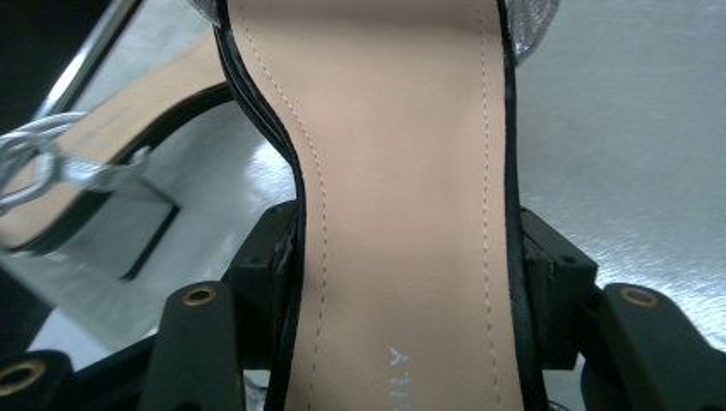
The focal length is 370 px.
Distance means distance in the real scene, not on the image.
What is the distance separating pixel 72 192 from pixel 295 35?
0.140 metres

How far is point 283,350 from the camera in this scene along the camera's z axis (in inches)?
2.58

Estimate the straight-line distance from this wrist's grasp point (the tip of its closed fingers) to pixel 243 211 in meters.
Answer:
0.103

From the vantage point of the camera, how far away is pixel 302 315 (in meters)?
0.065

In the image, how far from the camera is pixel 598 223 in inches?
5.19

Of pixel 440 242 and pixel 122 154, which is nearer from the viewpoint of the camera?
pixel 440 242

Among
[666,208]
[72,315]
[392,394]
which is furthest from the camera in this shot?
[72,315]

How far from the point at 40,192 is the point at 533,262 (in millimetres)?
168

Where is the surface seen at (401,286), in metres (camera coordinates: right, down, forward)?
(0.007, 0.014, 0.066)

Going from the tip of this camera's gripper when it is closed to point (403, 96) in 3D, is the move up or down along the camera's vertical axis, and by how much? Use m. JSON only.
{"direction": "up", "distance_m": 0.028}

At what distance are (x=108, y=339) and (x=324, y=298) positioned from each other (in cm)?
17.0

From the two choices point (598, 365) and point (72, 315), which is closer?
point (598, 365)

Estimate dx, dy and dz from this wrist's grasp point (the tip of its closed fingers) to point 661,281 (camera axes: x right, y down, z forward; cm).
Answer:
(8.8, 1.8, 0.8)

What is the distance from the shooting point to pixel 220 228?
190 millimetres

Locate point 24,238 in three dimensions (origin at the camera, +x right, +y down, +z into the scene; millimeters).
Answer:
(-144, 14, 158)

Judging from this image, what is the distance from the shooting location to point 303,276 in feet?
0.220

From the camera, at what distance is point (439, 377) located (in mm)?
62

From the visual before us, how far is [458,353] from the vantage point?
2.48 inches

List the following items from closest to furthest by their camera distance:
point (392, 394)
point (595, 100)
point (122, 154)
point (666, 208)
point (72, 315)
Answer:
point (392, 394), point (666, 208), point (595, 100), point (122, 154), point (72, 315)

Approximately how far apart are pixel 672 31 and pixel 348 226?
0.525 ft

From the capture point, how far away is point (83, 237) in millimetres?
173

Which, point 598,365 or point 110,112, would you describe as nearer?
point 598,365

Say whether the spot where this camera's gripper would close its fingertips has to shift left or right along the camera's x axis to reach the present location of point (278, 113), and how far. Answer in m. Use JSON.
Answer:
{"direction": "left", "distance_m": 0.025}

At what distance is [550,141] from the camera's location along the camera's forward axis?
0.148 meters

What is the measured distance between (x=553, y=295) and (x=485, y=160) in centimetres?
2.8

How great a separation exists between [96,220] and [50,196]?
0.020 metres

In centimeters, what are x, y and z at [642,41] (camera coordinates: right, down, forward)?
(11.1, -6.5, 14.6)
